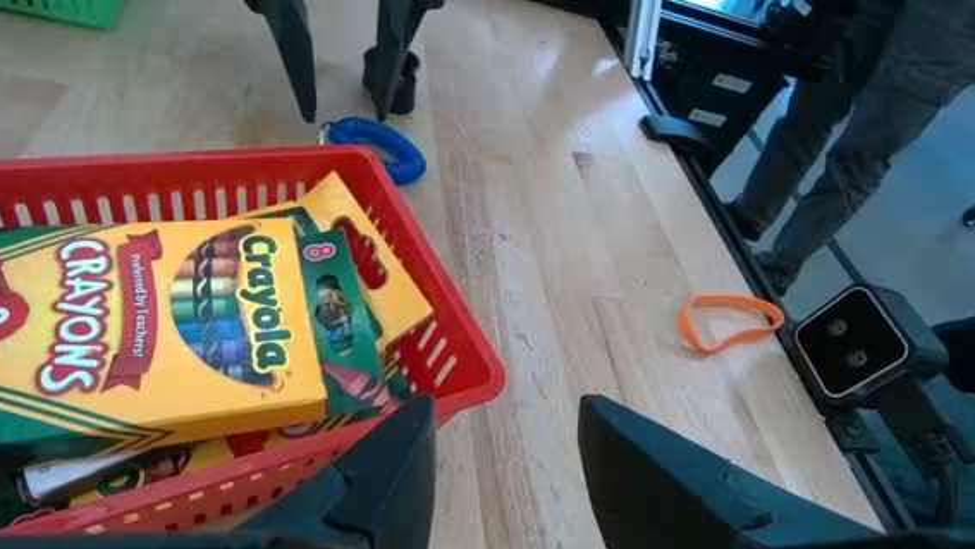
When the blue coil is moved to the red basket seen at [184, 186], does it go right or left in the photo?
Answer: left
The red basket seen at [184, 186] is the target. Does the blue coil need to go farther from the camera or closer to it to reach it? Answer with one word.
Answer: closer
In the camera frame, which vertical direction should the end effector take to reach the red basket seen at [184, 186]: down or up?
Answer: up
